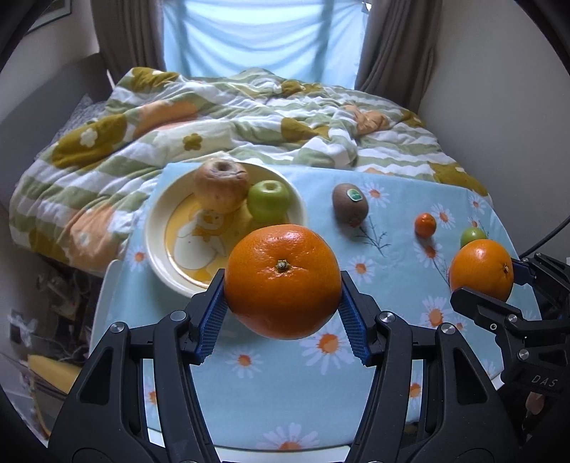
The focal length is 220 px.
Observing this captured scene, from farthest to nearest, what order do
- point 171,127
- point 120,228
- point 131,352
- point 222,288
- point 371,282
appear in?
point 171,127 → point 120,228 → point 371,282 → point 222,288 → point 131,352

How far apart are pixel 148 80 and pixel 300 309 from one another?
107.2 cm

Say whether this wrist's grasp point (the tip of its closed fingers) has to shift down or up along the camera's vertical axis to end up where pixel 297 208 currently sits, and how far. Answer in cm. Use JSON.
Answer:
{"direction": "up", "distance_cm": 4.6}

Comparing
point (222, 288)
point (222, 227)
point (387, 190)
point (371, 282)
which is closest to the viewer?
point (222, 288)

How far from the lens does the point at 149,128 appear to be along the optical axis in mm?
641

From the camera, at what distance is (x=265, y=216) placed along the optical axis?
0.248 m

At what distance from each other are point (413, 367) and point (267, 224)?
9.93 inches

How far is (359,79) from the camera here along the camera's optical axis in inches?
46.02

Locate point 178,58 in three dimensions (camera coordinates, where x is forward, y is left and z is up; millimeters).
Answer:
(1063, 705, 1070)

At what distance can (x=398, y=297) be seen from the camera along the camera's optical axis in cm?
23.2

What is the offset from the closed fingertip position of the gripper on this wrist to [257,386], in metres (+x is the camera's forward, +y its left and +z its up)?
(0.037, 0.026, -0.131)

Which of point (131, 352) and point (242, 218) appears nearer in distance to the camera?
point (131, 352)

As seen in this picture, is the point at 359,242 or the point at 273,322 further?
the point at 359,242

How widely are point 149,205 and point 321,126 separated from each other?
2.267 ft

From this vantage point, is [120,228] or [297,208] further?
[120,228]

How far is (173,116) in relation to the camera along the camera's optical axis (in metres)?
0.680

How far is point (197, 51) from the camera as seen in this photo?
1.046 m

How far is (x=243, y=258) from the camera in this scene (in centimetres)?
9.2

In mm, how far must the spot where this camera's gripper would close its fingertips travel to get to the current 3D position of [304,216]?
129

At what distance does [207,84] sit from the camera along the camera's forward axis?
0.723m

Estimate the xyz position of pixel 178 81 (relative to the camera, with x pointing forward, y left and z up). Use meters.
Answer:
(0.714, 0.439, 0.571)

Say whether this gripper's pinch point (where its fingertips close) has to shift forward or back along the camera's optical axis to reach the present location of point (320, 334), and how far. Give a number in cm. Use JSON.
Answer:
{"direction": "forward", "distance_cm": 7.6}

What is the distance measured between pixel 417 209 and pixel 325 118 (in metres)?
0.611

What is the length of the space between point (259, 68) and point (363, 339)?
1356 mm

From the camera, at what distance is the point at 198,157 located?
0.636 metres

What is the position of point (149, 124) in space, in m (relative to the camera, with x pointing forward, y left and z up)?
(0.635, 0.485, 0.340)

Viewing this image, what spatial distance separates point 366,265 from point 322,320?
19.2 centimetres
